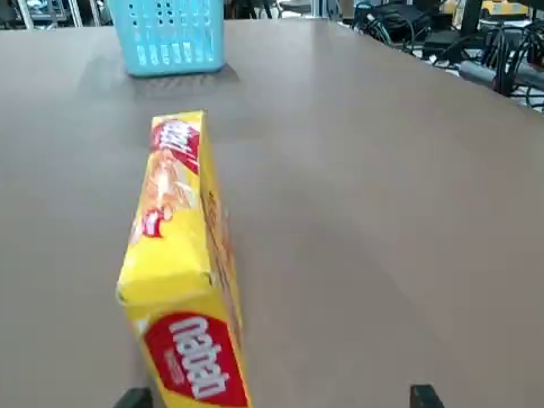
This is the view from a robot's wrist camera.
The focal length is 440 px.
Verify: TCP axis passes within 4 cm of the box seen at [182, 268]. Nope
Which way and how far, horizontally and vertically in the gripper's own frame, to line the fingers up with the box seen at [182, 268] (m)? 0.038 m to the left, 0.042 m up
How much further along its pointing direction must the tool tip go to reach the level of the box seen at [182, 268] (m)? 0.010 m
